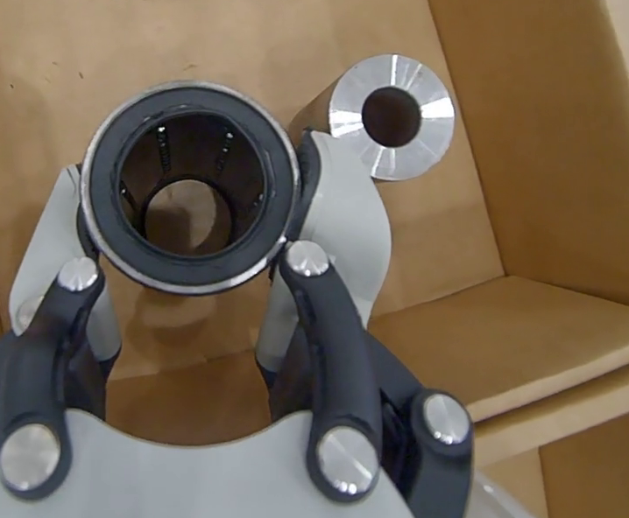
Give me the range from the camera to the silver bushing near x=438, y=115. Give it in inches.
That's 5 inches.
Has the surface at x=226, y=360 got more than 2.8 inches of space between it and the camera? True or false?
true
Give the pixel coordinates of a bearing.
x=190, y=102
